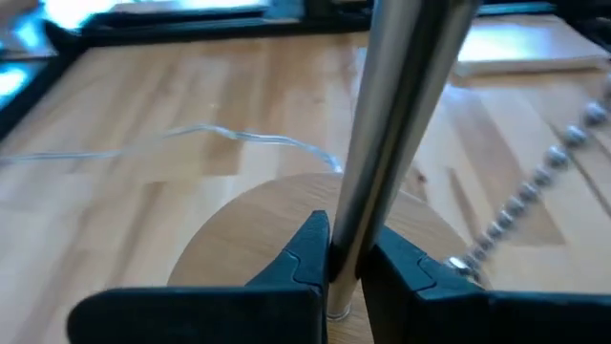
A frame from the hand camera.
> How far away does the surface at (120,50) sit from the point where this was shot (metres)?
0.477
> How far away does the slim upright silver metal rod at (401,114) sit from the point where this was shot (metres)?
0.052
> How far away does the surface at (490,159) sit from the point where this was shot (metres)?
0.291
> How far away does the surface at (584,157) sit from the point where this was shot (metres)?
0.285
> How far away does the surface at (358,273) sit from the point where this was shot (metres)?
0.091
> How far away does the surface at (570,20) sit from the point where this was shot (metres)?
0.436
